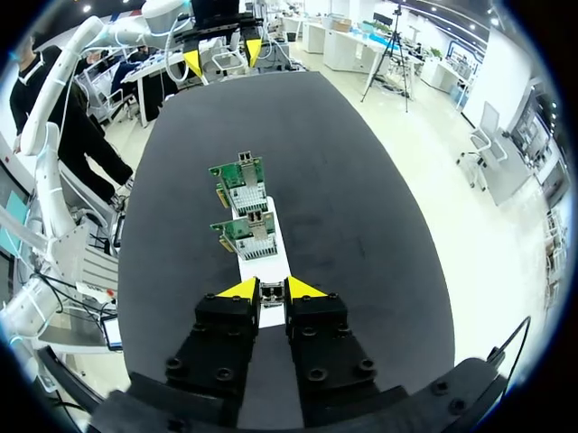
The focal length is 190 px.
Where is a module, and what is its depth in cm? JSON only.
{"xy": [241, 191], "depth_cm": 26.4}
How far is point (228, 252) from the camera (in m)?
0.318
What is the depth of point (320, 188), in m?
0.372
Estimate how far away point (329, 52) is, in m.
2.224
